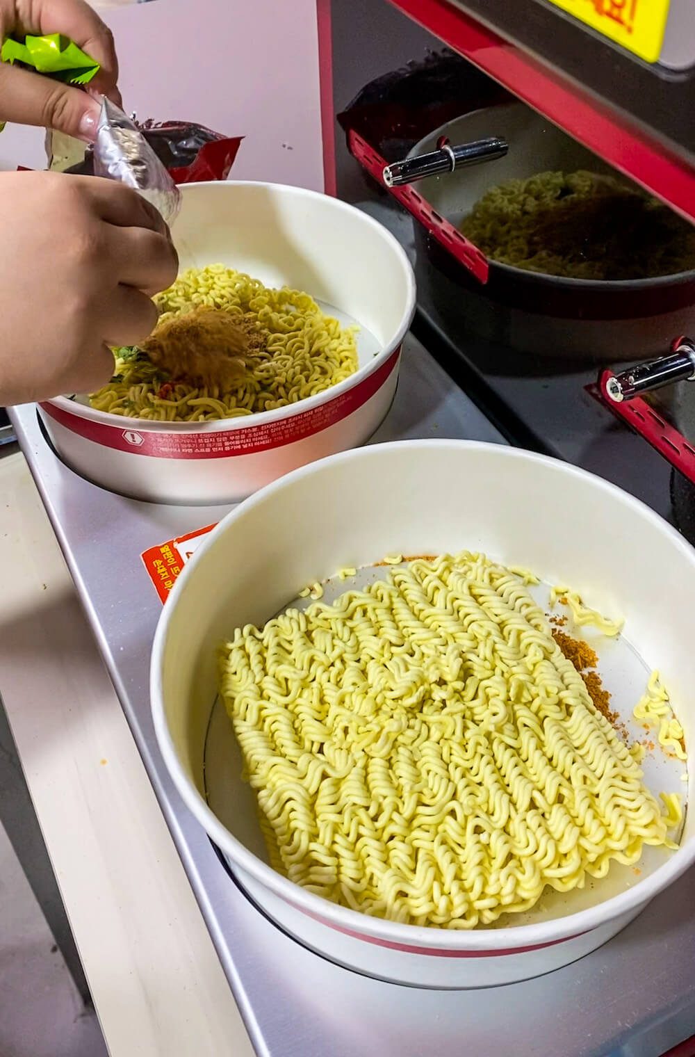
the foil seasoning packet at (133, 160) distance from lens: 45.3 cm
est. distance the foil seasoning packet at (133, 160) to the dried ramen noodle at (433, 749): 24.7 cm
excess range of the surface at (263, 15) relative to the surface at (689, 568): 16.0 cm
